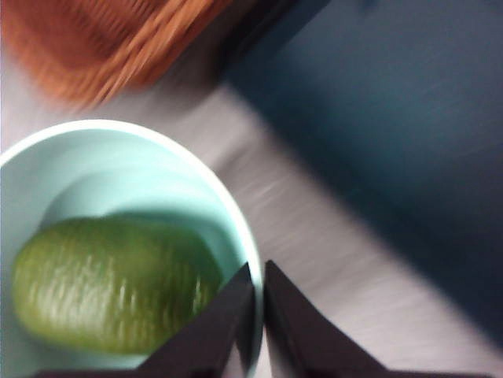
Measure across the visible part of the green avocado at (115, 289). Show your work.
True span: about 4.9 cm
Endpoints: (108, 352), (124, 217)
Apparent span = sqrt((124 - 108)^2 + (352 - 217)^2) = 136 px
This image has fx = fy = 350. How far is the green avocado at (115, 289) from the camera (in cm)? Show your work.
Distance = focal length * true span / apparent span = 350 * 4.9 / 136 = 12.6 cm
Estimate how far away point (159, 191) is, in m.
0.156
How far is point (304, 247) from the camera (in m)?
0.218
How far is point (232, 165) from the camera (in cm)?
23.0
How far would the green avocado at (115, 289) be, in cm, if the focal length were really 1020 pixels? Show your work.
Distance = focal length * true span / apparent span = 1020 * 4.9 / 136 = 36.8 cm
